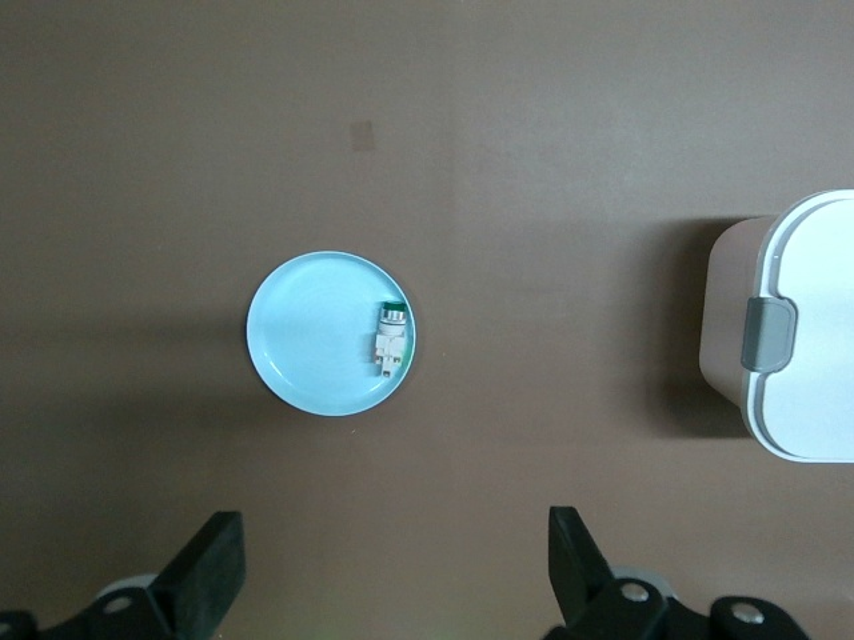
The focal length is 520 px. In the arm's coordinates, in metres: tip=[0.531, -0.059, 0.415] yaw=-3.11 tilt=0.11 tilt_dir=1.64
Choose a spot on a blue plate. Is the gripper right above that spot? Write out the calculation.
Blue plate: pixel (315, 307)
Spot straight below the gripper: (419, 306)
Offset right in the image ≈ -0.117 m
Offset up in the image ≈ 0.003 m
Image right, in the arm's axes = (cos(yaw), sin(yaw)) = (cos(-3.11), sin(-3.11)) = (-1.000, -0.032)
Image up, in the arm's axes = (-sin(yaw), cos(yaw)) = (0.032, -1.000)
Move = offset right * image right + offset up * image up = -0.117 * (-1.000, -0.032) + 0.003 * (0.032, -1.000) = (0.117, 0.001) m
Goal = tip + move = (0.531, -0.059) + (0.117, 0.001) = (0.648, -0.058) m
Length of the move = sqrt(0.117^2 + 0.001^2) = 0.117 m
Lined up (within 0.02 m)? 0.117 >= 0.02, so no
